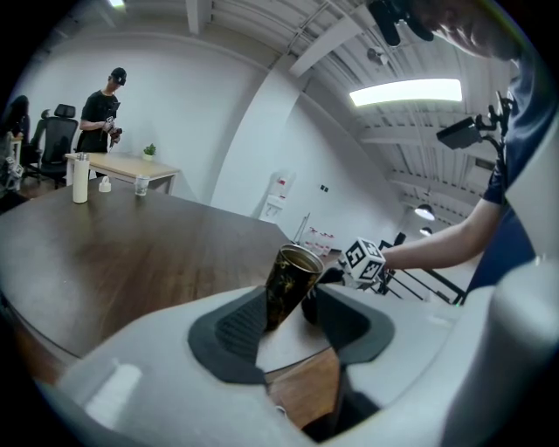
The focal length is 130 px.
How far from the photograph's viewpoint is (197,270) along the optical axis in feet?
0.93

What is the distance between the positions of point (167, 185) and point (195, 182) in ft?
1.22

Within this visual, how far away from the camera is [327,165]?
2.24 m

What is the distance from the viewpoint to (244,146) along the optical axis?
1465mm

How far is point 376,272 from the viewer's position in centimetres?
26.8

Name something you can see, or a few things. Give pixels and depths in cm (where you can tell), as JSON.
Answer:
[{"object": "cup", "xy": [288, 284], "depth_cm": 20.1}, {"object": "person", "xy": [102, 119]}]

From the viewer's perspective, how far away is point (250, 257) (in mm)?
445

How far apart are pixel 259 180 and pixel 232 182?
0.36 meters

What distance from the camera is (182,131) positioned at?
122.3cm

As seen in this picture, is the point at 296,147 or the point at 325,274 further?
the point at 296,147

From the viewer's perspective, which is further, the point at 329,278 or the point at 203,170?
the point at 203,170

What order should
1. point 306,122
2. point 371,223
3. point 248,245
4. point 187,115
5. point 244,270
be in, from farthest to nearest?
point 371,223 → point 306,122 → point 187,115 → point 248,245 → point 244,270

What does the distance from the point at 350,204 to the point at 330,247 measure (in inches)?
42.56

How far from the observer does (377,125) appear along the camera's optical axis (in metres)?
1.79

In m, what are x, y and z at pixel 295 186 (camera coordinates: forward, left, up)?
(2.187, -0.227, 0.596)

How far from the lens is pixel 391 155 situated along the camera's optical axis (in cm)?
236.4

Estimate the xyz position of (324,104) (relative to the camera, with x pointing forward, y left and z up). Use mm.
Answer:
(1685, -692, 1929)

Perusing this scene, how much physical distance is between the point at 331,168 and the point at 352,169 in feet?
1.87
